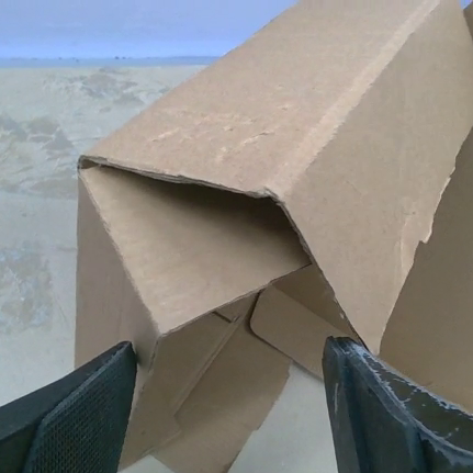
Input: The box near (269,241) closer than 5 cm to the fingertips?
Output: yes
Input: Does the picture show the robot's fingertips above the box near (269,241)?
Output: no
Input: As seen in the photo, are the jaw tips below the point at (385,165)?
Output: yes
